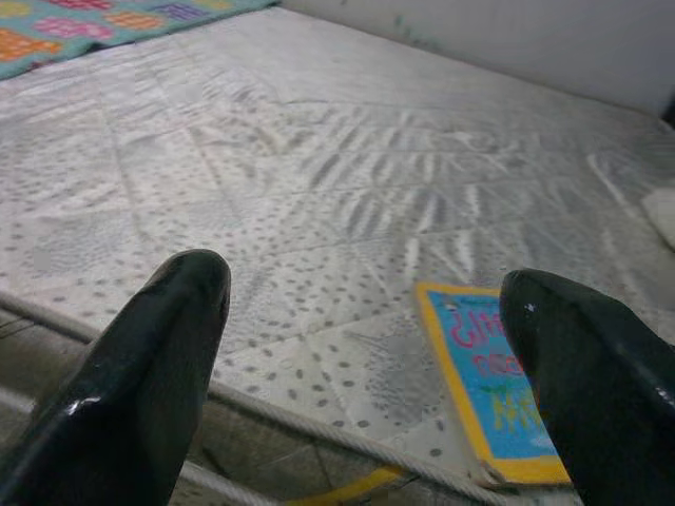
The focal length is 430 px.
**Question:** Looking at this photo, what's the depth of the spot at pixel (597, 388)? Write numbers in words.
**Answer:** Seven centimetres.

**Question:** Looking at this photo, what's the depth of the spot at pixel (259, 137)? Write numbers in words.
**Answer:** Sixty-three centimetres.

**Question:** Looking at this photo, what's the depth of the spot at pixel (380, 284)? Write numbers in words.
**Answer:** Forty-three centimetres.

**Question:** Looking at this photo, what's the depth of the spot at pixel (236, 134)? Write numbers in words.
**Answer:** Sixty-two centimetres.

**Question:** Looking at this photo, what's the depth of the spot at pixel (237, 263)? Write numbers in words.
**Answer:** Forty-one centimetres.

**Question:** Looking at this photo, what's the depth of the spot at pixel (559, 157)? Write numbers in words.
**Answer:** Eighty-five centimetres.

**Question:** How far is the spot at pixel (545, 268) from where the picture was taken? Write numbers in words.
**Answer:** Fifty-two centimetres.

